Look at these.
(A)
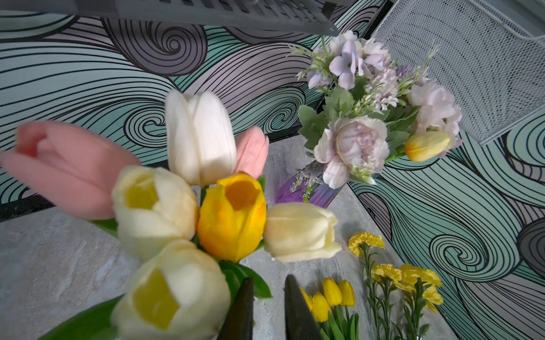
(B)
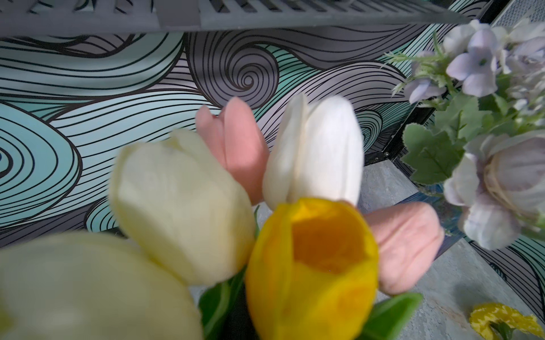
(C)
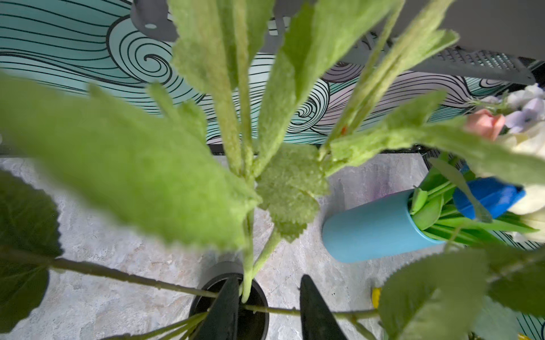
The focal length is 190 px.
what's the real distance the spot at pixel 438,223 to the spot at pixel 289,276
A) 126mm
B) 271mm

B) 271mm

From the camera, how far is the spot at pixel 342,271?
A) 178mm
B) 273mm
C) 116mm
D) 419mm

D) 419mm

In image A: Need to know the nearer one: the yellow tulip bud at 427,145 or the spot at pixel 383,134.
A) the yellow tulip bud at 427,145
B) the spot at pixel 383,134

B) the spot at pixel 383,134

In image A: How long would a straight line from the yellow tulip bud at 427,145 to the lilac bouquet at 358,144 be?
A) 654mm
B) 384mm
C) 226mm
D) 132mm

D) 132mm

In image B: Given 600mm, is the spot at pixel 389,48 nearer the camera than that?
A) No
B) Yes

B) Yes

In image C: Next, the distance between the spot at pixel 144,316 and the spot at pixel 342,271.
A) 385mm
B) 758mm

A) 385mm

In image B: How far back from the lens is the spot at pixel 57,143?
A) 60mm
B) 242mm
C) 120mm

B) 242mm

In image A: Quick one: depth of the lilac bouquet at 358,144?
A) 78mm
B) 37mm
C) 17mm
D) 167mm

D) 167mm

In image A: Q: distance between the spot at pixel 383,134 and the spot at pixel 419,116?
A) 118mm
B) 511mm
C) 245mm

A) 118mm

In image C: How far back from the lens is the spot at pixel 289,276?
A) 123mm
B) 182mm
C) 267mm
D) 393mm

D) 393mm

